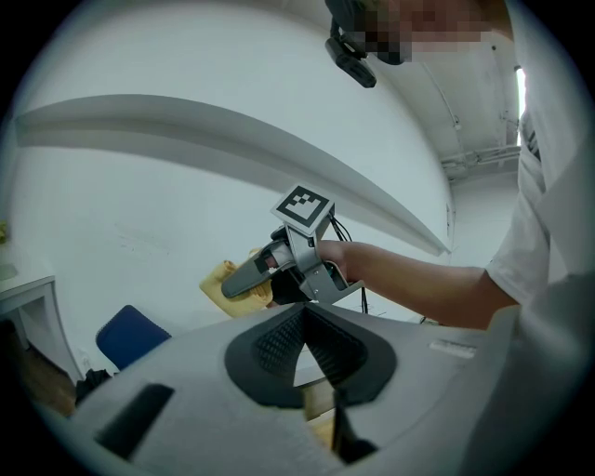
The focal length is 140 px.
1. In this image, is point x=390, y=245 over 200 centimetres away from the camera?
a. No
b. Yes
a
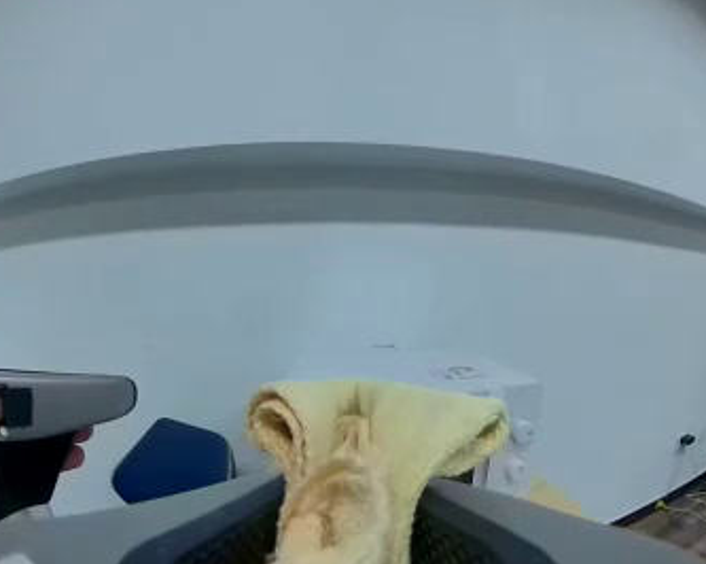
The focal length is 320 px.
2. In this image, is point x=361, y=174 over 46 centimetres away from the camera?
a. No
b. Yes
b
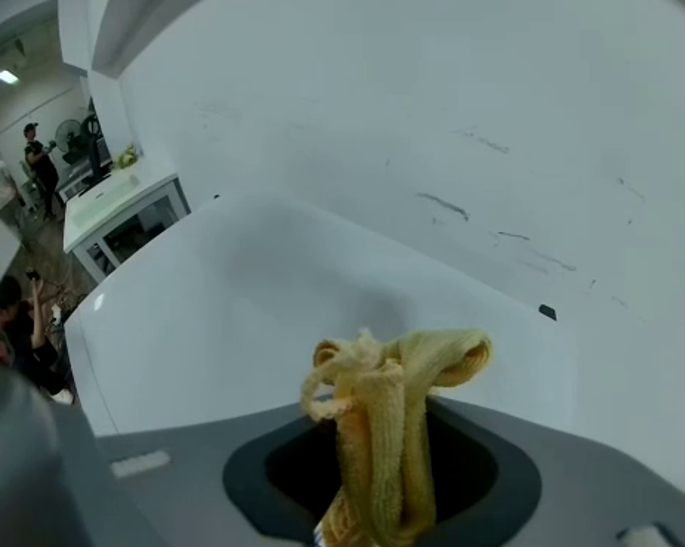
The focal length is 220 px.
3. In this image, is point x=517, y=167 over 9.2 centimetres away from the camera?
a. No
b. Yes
b
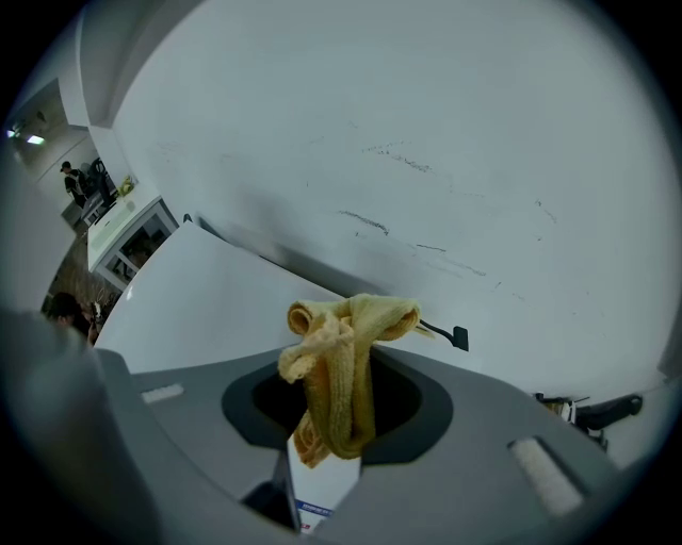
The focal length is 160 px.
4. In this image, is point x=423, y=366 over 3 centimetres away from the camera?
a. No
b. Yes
b
